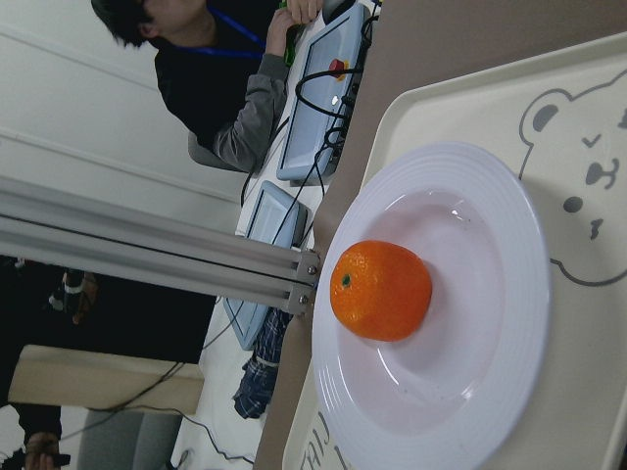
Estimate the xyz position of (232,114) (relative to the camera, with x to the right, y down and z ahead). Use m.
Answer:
(-0.206, -0.301, 1.140)

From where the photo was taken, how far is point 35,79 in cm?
203.6

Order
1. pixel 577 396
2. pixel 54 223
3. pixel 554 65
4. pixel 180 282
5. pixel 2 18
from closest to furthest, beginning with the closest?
pixel 577 396
pixel 554 65
pixel 54 223
pixel 180 282
pixel 2 18

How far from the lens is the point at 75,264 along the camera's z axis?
0.384 meters

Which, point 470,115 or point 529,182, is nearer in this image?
point 529,182

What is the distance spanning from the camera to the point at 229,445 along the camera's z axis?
33.76 inches

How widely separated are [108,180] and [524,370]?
2.285 m

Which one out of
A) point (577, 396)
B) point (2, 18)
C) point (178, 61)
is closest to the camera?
point (577, 396)

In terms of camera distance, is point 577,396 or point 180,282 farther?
point 180,282

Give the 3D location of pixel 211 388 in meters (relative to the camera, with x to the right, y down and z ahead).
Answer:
(-0.237, 0.354, 1.035)

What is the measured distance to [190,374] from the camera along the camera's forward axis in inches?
43.34

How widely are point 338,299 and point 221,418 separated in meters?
0.723

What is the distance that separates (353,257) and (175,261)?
0.606ft

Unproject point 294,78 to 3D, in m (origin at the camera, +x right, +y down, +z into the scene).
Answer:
(-0.047, -0.361, 1.054)

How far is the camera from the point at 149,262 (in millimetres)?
409

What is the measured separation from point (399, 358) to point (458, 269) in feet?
0.271

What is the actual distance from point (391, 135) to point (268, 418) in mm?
328

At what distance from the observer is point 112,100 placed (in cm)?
217.1

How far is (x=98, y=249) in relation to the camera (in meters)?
0.389

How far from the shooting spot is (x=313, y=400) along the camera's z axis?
42.1cm

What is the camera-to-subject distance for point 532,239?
22.2 cm

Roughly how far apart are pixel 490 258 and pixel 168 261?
277 mm

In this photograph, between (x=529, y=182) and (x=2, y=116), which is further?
(x=2, y=116)
